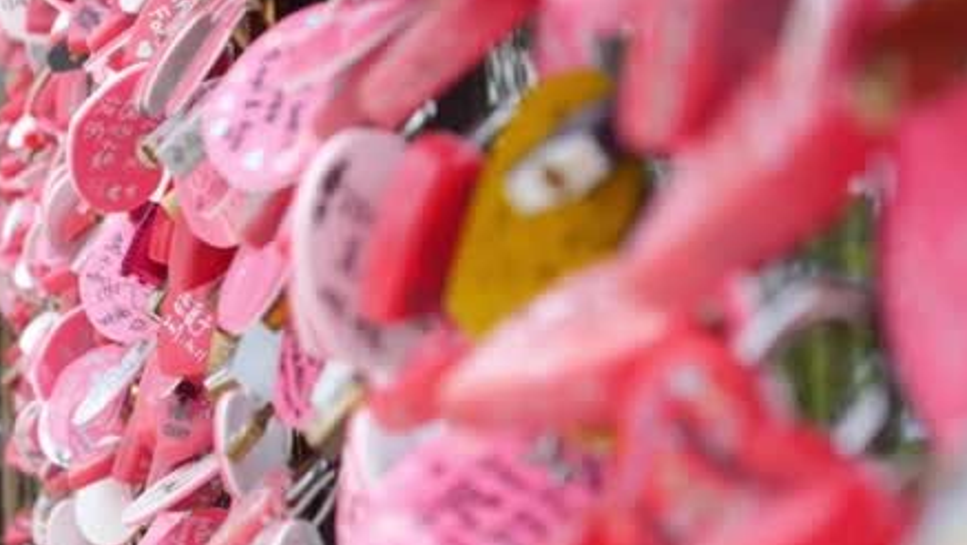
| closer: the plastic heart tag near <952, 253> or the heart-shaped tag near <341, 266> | plastic heart tag |
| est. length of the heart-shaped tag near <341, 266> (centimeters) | 7.6 |
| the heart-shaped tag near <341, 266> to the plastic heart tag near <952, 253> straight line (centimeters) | 27.4 |
